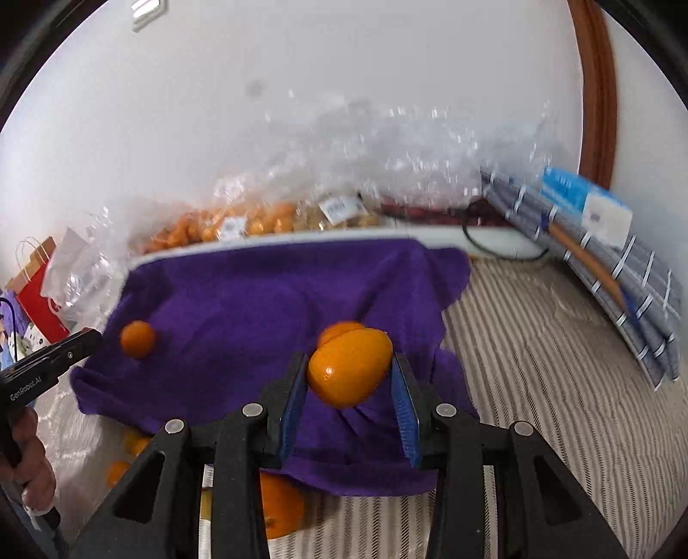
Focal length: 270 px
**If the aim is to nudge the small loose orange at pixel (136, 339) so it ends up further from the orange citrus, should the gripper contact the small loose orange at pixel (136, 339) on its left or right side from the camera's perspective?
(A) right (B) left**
A

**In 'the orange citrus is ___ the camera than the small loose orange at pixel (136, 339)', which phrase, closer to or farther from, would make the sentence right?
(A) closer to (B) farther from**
A

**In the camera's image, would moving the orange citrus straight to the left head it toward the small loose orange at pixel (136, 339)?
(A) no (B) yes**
B

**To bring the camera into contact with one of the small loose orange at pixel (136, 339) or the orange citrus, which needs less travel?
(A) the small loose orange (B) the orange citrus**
B

